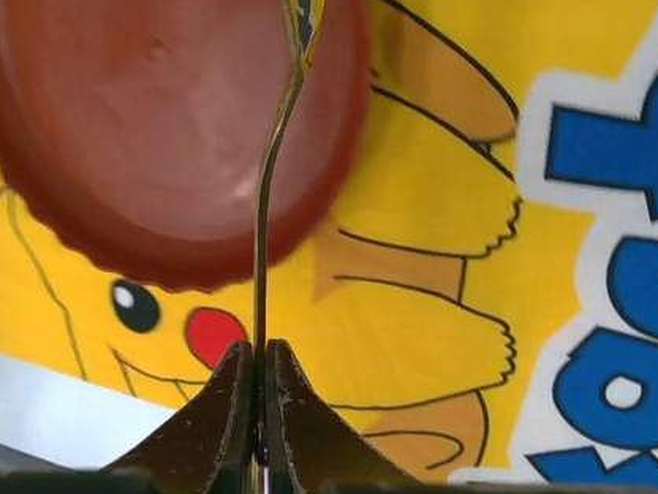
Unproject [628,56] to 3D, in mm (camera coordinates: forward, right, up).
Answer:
(171, 79, 50)

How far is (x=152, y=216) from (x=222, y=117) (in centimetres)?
5.6

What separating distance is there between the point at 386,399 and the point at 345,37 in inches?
5.46

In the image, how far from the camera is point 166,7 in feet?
0.694

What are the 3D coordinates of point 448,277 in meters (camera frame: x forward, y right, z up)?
(0.216, 0.040, -0.011)

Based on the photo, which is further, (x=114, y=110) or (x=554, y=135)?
(x=114, y=110)

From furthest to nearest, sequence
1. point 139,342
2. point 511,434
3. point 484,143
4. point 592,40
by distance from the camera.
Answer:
point 139,342
point 511,434
point 484,143
point 592,40

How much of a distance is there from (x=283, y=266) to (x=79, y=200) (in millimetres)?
93

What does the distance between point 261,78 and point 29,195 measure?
0.378 feet

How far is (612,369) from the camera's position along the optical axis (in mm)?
209

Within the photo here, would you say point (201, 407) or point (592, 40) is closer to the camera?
point (201, 407)

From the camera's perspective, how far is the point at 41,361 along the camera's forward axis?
0.328 meters

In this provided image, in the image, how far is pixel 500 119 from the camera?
0.189 metres

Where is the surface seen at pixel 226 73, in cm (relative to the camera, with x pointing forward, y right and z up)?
(21.4, -3.5, 6.0)

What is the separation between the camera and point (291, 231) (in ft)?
0.706

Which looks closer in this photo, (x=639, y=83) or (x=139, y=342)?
(x=639, y=83)

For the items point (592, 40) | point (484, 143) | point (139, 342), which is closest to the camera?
point (592, 40)

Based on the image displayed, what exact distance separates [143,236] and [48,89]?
70mm

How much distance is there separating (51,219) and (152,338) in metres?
0.072

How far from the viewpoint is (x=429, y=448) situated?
251 mm

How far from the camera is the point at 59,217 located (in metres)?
0.252

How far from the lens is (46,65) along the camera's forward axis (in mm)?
239

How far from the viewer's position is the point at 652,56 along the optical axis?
0.169 metres
